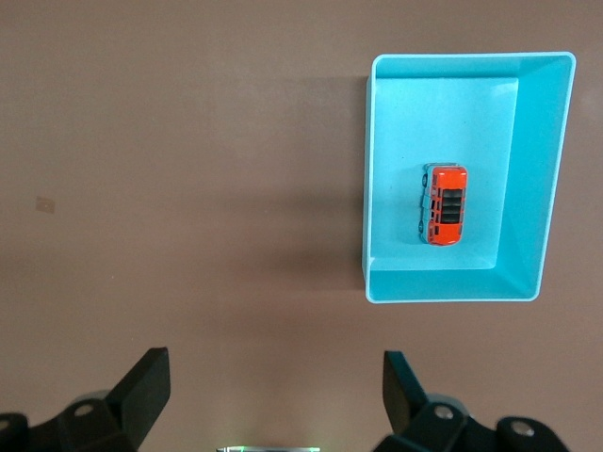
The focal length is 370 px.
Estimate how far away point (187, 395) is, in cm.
65.9
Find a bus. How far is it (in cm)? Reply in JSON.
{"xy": [445, 204], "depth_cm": 51.4}
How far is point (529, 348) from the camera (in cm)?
63.4
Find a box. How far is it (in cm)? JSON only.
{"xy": [538, 169], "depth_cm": 48.6}
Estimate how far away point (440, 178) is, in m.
0.510
